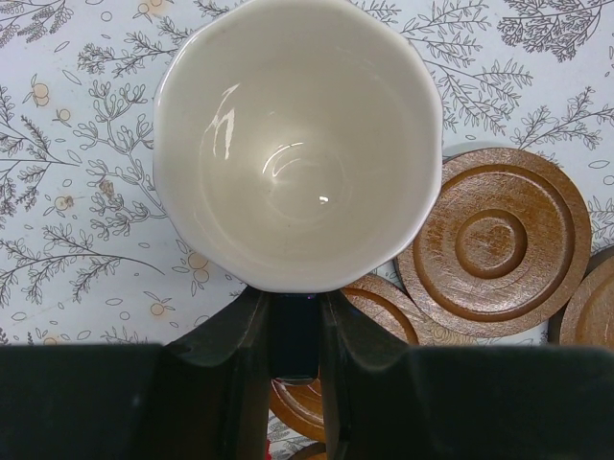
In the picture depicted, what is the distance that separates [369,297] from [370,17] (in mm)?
155

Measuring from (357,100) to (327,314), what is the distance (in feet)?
0.213

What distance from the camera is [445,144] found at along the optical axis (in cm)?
21.9

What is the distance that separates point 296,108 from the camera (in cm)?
12.3

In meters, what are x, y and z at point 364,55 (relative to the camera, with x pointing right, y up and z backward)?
(0.018, 0.051, -0.106)

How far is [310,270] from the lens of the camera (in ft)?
0.366

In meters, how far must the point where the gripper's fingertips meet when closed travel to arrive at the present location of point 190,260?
0.109

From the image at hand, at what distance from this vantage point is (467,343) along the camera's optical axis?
0.748 ft

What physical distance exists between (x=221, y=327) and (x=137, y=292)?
0.174 meters

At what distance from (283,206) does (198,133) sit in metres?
0.036

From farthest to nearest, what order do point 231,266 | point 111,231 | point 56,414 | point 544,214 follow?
point 111,231 → point 544,214 → point 231,266 → point 56,414

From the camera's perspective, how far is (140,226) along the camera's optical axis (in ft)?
0.768

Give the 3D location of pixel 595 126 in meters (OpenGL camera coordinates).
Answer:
(0.170, 0.061, -0.213)

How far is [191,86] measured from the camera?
109 mm

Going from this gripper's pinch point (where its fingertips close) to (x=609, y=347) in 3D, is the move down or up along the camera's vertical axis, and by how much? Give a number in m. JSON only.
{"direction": "down", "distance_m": 0.049}

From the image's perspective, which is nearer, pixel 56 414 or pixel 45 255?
pixel 56 414

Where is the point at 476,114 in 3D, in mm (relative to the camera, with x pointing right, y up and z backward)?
(102, 69, -216)

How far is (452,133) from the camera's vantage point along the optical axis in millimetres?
218

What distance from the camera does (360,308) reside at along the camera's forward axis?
0.730ft

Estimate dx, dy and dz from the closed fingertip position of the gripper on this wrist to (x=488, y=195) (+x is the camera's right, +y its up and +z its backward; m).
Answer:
(0.108, 0.039, -0.062)

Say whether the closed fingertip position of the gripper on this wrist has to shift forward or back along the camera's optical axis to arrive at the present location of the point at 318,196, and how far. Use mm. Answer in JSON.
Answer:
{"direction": "back", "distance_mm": 21}

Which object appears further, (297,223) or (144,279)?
(144,279)

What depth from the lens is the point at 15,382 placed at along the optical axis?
0.031 meters

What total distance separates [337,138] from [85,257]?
0.193 m

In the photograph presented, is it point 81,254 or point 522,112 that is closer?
point 522,112

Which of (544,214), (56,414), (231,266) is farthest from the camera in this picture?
(544,214)

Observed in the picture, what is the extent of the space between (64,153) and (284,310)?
0.196 metres
